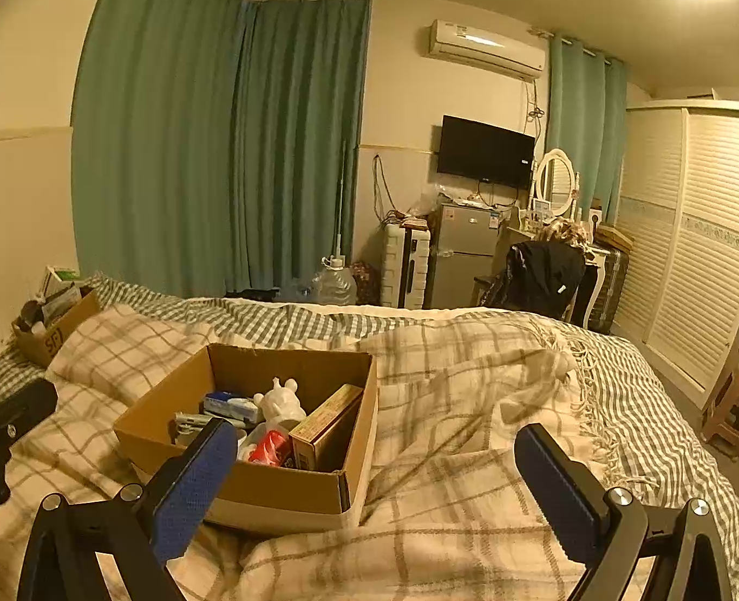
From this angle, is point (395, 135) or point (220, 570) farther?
point (395, 135)

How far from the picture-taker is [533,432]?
89 millimetres

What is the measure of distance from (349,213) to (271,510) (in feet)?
7.416

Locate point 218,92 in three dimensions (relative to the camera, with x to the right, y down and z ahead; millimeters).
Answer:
(-978, -1366, 1699)

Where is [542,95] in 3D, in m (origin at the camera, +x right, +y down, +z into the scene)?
(1.335, -1.646, 2.007)

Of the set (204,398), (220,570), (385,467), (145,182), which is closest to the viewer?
(220,570)

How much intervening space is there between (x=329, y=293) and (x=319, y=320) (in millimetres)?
1204

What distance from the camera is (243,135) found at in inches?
81.82

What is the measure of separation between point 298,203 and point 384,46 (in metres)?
1.353

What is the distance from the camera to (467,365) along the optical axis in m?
0.409

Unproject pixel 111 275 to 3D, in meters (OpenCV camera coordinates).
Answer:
(-0.978, -0.116, 0.989)

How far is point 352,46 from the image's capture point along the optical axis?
191.6 centimetres

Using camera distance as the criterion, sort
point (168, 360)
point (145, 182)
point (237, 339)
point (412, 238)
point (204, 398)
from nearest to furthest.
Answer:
point (204, 398) < point (168, 360) < point (237, 339) < point (145, 182) < point (412, 238)

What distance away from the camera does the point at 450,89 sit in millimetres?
2005

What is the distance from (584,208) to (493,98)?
1117 millimetres

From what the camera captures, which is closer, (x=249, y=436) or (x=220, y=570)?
(x=220, y=570)

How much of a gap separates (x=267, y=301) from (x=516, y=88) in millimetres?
2463

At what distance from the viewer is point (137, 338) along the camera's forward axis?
17.01 inches

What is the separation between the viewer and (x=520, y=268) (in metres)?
1.377

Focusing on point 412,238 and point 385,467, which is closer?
point 385,467

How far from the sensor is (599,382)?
424mm

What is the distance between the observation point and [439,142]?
214.7cm

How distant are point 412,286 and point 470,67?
5.608ft
